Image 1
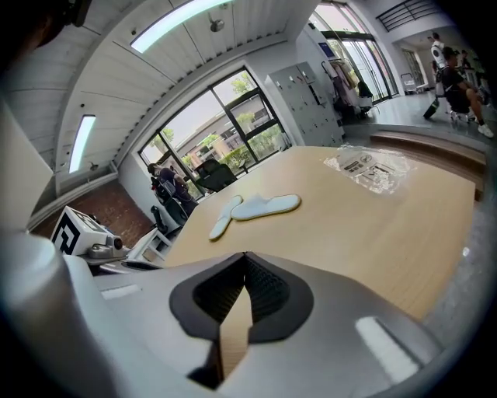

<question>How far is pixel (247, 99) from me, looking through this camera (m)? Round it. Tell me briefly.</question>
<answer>2.2 m from the camera.</answer>
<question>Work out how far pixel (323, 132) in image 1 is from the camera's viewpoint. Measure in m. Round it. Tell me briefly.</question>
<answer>That's 1.9 m.</answer>
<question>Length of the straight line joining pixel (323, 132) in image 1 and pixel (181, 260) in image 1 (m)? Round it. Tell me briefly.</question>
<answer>Looks like 2.7 m.</answer>
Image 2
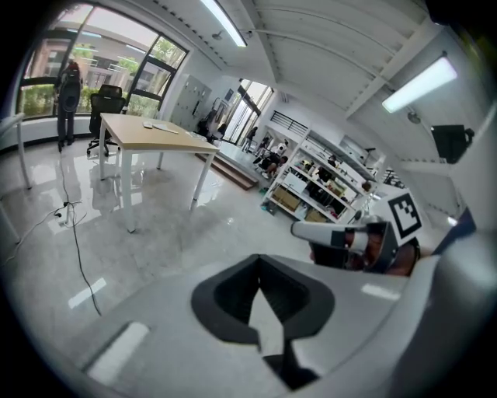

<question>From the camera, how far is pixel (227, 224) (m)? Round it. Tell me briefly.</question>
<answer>It's 1.4 m away.</answer>
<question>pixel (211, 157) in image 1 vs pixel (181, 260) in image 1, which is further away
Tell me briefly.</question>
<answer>Pixel (211, 157) in image 1 is more distant.</answer>
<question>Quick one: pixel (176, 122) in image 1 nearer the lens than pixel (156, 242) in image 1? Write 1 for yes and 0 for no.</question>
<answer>1</answer>
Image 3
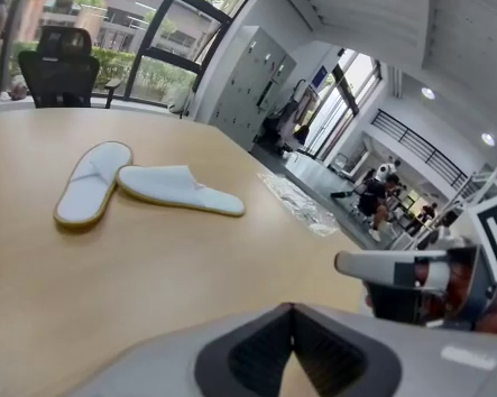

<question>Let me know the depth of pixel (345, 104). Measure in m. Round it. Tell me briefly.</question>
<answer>4.9 m, roughly.</answer>
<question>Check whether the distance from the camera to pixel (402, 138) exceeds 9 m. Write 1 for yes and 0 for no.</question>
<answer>0</answer>
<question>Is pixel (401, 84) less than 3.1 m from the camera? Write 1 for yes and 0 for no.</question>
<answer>0</answer>
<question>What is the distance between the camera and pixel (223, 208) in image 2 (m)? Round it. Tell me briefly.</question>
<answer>The depth is 1.6 m.</answer>
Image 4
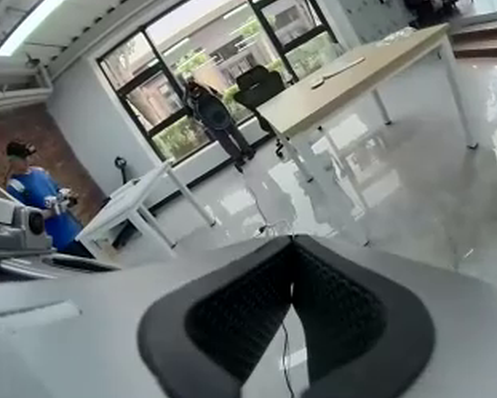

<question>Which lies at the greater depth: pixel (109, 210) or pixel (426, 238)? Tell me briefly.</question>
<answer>Pixel (109, 210) is farther.</answer>
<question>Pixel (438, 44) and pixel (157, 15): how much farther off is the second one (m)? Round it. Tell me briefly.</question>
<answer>2.2 m.</answer>
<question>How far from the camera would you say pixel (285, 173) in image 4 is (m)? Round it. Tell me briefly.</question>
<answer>Pixel (285, 173) in image 4 sits about 2.3 m away.</answer>
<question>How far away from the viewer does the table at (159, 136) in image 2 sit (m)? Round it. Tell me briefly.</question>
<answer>0.7 m, roughly.</answer>
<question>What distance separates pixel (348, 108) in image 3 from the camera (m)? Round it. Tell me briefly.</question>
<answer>The depth is 5.1 m.</answer>
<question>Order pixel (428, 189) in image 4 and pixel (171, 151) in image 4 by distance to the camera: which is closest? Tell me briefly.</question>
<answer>Looks like pixel (428, 189) in image 4.</answer>
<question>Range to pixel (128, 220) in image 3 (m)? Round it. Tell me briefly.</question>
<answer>I'd say 0.2 m.</answer>
